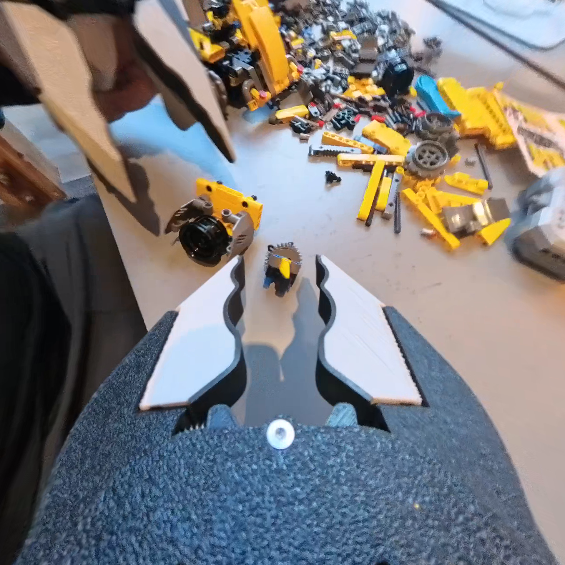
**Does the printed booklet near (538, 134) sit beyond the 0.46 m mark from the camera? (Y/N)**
N

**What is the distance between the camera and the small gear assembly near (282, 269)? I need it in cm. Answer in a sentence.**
From the viewpoint of this photo, the small gear assembly near (282, 269) is 16.8 cm away.

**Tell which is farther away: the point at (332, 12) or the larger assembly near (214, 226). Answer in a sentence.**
Comparing the larger assembly near (214, 226) and the point at (332, 12), the more distant object is the point at (332, 12).

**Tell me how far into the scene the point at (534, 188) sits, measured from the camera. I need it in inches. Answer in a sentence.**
The point at (534, 188) is at a depth of 8.7 in.

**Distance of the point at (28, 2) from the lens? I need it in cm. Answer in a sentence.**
The estimated depth of the point at (28, 2) from the camera is 12.1 cm.

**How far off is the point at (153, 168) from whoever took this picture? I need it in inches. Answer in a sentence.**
The point at (153, 168) is at a depth of 9.0 in.

